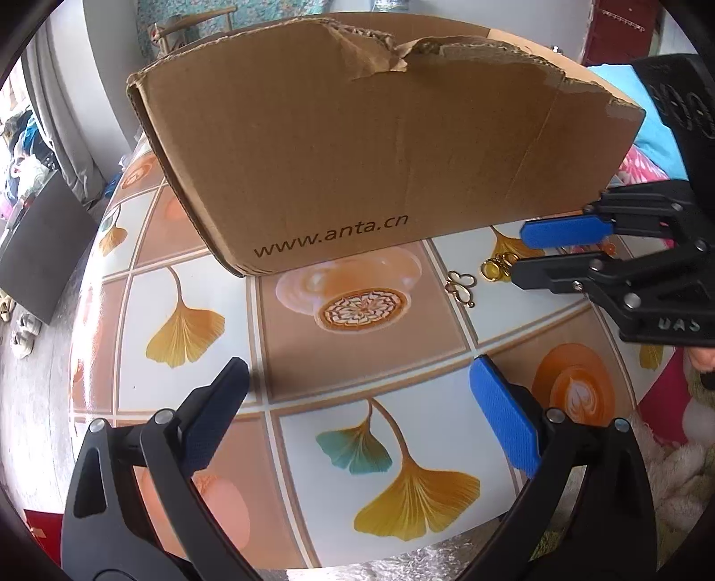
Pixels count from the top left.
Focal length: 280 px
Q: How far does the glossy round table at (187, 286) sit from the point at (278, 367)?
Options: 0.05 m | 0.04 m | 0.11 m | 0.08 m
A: 0.08 m
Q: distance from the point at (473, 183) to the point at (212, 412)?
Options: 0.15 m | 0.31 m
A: 0.15 m
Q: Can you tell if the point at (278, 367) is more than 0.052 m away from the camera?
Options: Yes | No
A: Yes
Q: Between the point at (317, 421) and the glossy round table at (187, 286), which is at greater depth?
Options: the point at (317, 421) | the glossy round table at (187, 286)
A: the glossy round table at (187, 286)
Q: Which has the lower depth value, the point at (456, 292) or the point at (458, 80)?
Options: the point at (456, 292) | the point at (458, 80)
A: the point at (458, 80)
